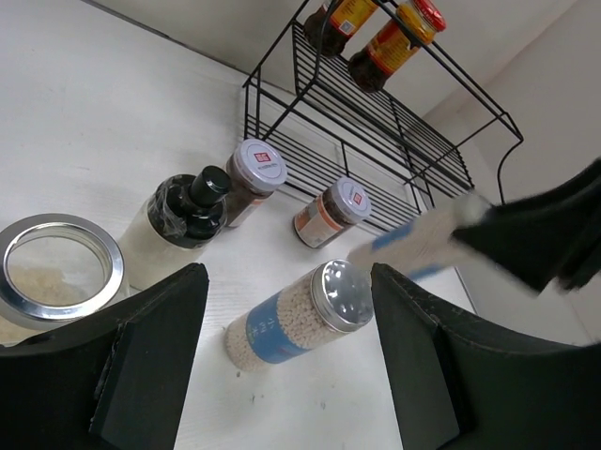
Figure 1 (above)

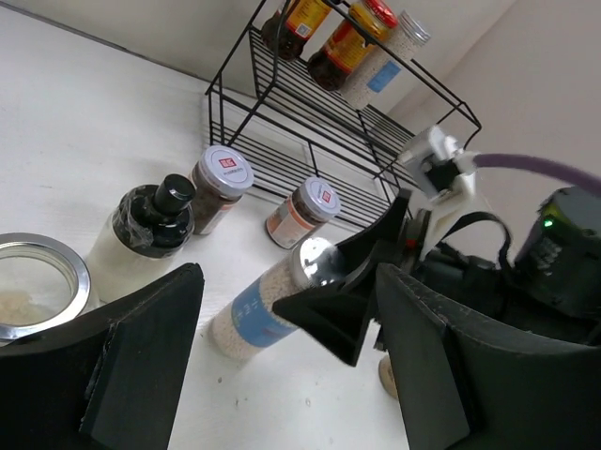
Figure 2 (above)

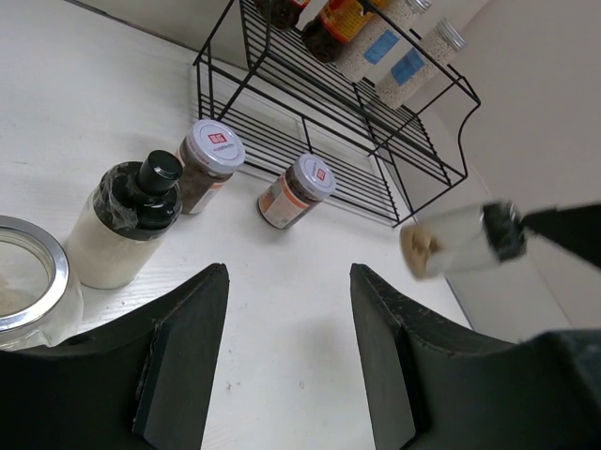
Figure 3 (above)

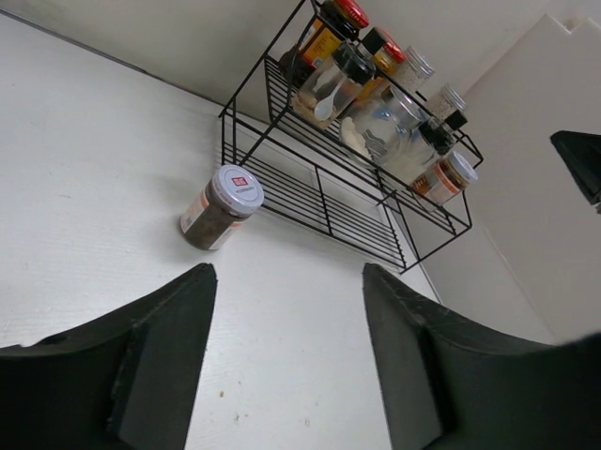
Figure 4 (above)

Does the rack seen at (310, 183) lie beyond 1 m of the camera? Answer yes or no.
No

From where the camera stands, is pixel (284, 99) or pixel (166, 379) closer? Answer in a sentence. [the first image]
Of pixel (284, 99) and pixel (166, 379), nearest the camera position is pixel (166, 379).

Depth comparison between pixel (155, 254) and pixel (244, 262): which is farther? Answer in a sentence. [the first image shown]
Between pixel (155, 254) and pixel (244, 262), the one lying at greater depth is pixel (244, 262).

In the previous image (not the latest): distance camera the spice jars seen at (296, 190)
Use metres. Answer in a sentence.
Along the camera's viewing axis, the spice jars seen at (296, 190) are 0.451 m out.

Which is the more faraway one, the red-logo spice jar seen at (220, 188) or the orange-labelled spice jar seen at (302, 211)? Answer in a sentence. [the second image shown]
From the camera's viewpoint, the farther of the red-logo spice jar seen at (220, 188) and the orange-labelled spice jar seen at (302, 211) is the orange-labelled spice jar.

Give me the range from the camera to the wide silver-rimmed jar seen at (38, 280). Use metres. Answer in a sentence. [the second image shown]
In camera coordinates, the wide silver-rimmed jar seen at (38, 280) has a depth of 0.215 m.

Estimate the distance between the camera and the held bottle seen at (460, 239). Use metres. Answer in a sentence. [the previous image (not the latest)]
The camera is separated from the held bottle seen at (460, 239) by 0.354 m.

